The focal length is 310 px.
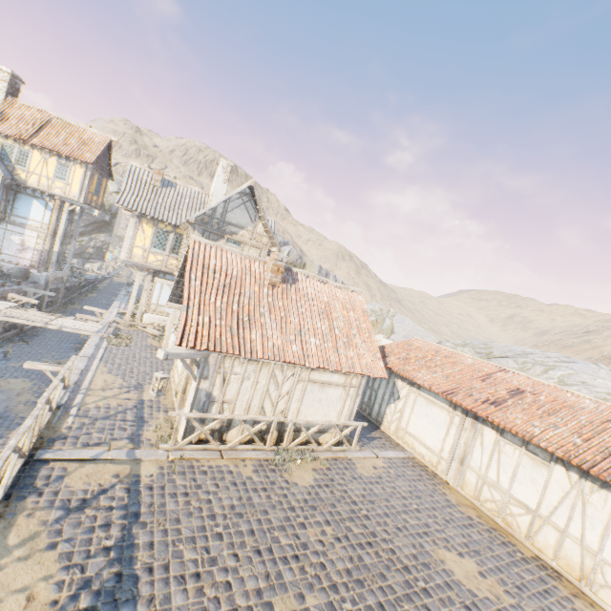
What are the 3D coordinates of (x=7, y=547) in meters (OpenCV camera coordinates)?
(-4.81, 3.90, 4.92)

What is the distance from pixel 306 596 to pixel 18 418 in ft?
46.7

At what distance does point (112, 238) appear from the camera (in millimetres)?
54250

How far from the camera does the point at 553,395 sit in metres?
10.9

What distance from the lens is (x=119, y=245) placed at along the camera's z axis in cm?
5497

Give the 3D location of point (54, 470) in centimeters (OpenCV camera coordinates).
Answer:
(-550, 361, 670)

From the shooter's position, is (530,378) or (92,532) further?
(530,378)

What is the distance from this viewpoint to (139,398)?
10828mm

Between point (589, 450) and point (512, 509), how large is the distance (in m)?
3.00

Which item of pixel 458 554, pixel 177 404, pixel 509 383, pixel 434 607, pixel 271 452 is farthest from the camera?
pixel 509 383

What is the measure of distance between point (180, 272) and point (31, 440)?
678cm

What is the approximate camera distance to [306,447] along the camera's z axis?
34.2ft

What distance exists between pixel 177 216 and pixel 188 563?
18.3m

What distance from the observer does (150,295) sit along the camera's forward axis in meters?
20.0

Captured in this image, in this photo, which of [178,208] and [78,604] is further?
[178,208]

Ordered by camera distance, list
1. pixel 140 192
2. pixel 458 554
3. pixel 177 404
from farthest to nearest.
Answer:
pixel 140 192 > pixel 177 404 > pixel 458 554

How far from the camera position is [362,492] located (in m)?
9.17

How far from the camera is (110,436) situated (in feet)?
27.3

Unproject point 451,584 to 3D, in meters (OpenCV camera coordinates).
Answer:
(3.21, 6.17, 6.75)

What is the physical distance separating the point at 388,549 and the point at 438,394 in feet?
21.6

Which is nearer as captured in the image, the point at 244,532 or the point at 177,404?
the point at 244,532

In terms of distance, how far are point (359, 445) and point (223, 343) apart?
7.19 metres

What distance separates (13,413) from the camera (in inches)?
517
